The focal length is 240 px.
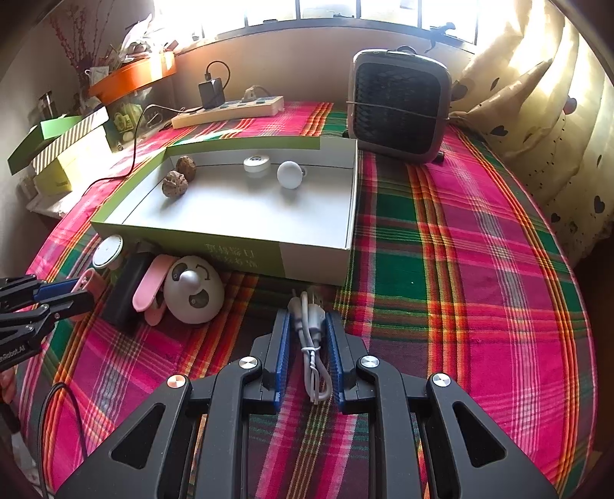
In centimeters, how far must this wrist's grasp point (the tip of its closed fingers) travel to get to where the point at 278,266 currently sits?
3.8

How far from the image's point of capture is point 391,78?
0.182 m

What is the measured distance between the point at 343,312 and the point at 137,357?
140 millimetres

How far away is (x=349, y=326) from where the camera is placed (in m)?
0.131

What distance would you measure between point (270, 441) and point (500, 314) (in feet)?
0.554

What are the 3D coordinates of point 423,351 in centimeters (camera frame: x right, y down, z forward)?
(6.8, 5.4, 11.7)

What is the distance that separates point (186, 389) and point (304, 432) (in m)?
0.067

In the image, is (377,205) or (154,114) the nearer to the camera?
(377,205)

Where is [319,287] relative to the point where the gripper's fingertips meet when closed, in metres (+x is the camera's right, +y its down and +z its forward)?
(0.008, -0.018, 0.017)

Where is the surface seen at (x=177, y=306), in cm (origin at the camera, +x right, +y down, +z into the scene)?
(-7.8, 3.0, 12.7)

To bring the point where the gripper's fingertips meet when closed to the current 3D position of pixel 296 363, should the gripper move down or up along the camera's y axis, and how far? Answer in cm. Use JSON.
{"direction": "down", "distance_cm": 2.0}

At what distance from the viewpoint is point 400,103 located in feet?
0.646

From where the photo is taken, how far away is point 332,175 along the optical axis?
22.5 cm

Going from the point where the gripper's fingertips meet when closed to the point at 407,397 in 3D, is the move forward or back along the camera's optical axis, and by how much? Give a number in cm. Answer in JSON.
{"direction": "back", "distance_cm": 6.6}

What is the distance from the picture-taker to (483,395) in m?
0.092

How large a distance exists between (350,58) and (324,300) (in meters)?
0.539

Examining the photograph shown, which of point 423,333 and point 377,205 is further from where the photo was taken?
point 377,205

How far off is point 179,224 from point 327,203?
136 millimetres

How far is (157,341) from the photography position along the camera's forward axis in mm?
126

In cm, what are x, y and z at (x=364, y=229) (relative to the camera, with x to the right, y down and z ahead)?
(4.6, -2.2, 17.9)

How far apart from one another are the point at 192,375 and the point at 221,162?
0.760 ft

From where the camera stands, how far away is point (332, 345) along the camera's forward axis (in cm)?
9.1

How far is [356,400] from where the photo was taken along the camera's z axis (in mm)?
65

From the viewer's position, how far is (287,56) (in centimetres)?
41.1

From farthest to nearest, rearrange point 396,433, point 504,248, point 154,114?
point 154,114
point 504,248
point 396,433

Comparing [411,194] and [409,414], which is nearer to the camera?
[409,414]

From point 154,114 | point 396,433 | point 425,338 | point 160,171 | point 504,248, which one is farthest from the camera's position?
point 154,114
